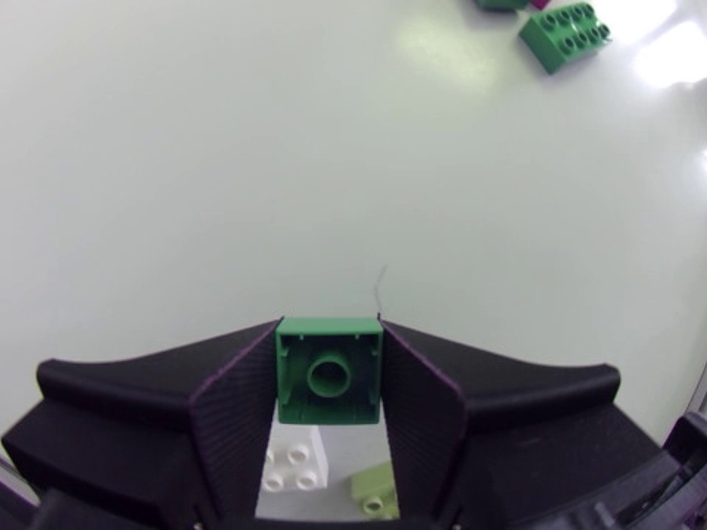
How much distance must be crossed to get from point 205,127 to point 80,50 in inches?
5.44

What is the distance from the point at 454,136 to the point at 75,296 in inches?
8.69

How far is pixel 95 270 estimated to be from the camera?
0.466 feet

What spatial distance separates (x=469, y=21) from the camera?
14.1cm

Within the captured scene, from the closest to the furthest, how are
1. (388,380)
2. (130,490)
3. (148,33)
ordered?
1. (130,490)
2. (388,380)
3. (148,33)

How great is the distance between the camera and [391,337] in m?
0.091

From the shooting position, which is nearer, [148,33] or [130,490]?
[130,490]

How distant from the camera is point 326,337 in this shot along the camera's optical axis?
0.102 meters

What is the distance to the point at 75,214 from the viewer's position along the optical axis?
14.0cm

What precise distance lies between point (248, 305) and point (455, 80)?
0.148 m

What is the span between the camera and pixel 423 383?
65 millimetres

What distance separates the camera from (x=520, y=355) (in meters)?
0.150

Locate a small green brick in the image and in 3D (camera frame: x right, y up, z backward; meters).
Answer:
(329, 377), at (-0.007, -0.036, -0.102)

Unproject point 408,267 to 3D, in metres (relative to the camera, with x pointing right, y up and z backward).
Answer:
(0.024, -0.001, -0.146)

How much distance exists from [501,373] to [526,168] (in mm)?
126

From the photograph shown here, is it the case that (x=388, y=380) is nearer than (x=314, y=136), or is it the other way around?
(x=388, y=380)

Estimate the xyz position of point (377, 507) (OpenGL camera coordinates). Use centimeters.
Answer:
(1.4, -11.8, -13.2)

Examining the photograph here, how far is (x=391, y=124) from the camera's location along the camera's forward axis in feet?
0.469
